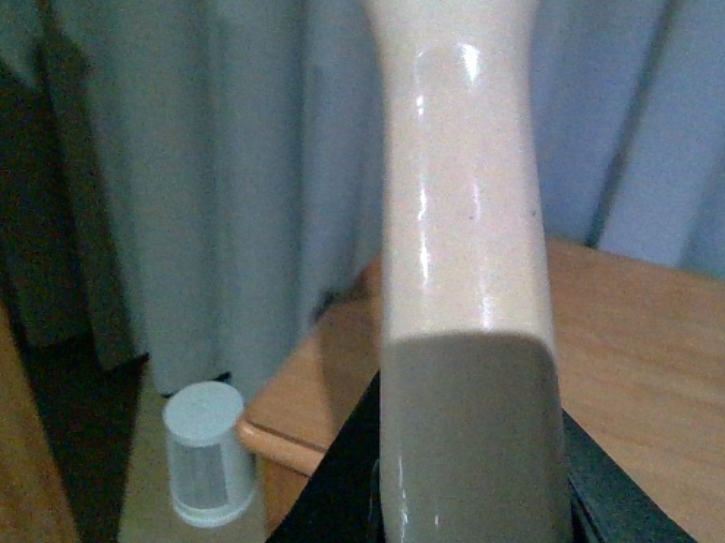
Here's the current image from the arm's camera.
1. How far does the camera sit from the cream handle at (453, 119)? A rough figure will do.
roughly 8 cm
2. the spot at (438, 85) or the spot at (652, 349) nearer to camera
the spot at (438, 85)
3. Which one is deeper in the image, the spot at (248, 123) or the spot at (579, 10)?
the spot at (248, 123)
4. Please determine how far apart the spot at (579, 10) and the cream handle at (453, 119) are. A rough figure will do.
roughly 58 cm
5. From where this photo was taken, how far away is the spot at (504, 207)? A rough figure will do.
roughly 8 cm
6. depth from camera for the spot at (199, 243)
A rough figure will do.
roughly 85 cm
